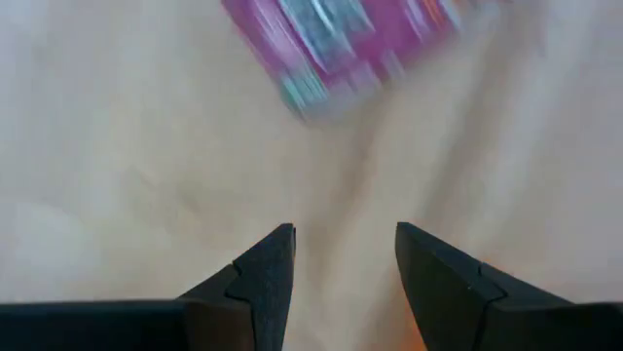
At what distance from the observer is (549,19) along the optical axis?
160mm

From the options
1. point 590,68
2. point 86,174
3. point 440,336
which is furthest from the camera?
point 86,174

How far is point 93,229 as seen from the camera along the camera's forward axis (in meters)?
0.190

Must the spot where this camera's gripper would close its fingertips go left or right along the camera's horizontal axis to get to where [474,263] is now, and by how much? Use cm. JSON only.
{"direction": "right", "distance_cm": 2.8}

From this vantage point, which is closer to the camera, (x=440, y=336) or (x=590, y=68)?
(x=440, y=336)

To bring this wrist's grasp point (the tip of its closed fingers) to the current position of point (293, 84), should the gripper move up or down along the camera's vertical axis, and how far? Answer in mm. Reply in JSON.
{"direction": "up", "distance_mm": 58}

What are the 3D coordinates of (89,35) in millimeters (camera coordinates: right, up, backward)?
(-123, 78, -170)

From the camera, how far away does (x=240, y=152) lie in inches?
7.03

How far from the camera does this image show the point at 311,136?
17.5cm

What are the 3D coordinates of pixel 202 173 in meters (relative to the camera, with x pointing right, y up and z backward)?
(-0.064, 0.003, -0.181)

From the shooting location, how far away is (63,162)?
18.3cm

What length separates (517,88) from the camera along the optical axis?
0.547 feet

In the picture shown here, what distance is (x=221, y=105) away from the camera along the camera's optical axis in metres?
0.174

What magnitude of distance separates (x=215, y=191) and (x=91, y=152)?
75 mm

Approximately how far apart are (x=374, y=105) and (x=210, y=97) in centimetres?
9.0

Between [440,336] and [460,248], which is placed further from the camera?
[460,248]

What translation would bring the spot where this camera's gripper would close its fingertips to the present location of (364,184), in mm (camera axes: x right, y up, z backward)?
(18, 16, -70)

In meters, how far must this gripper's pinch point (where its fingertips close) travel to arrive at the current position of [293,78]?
0.066

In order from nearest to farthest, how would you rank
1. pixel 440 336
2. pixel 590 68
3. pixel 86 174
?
pixel 440 336 → pixel 590 68 → pixel 86 174

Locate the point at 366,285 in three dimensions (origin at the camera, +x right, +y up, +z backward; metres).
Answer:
(0.032, -0.064, -0.190)

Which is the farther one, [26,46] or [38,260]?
[38,260]

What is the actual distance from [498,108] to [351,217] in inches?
3.92

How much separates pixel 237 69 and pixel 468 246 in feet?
0.542

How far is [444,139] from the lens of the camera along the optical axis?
173mm

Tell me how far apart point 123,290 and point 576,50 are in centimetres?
29.3

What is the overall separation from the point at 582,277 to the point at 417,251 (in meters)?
0.167

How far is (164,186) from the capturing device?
0.603ft
